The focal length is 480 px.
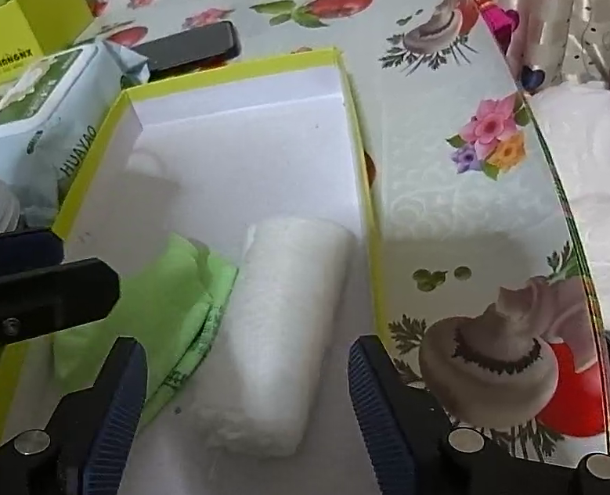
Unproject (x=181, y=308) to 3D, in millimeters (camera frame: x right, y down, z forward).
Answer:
(-51, 26, 195)

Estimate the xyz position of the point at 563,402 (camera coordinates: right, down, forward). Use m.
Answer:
(0.096, 0.057, 0.152)

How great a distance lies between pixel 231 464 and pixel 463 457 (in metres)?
0.111

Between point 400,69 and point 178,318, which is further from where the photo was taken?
point 400,69

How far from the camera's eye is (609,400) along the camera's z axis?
0.468ft

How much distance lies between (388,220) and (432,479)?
171 millimetres

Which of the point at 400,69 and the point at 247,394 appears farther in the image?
the point at 400,69

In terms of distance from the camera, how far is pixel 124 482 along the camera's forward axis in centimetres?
16.2

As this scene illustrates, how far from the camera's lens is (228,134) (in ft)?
0.991

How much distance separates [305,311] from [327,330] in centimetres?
1.1

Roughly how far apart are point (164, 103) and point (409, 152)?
0.169 meters

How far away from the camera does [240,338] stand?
0.174 m

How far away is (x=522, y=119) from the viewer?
0.732 ft

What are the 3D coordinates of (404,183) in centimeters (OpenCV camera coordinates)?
(5.3, -3.3, 24.9)

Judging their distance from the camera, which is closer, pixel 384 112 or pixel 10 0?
pixel 384 112

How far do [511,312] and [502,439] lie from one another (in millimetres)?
53

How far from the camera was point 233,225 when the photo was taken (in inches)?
9.72

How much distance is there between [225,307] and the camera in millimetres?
194

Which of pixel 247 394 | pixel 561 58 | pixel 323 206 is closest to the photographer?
pixel 247 394

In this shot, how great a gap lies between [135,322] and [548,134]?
1.460 ft

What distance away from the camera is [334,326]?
0.607ft

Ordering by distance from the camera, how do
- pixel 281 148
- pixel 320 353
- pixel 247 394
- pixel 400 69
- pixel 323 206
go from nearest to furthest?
pixel 247 394 → pixel 320 353 → pixel 323 206 → pixel 281 148 → pixel 400 69

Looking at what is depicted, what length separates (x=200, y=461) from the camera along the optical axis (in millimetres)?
165
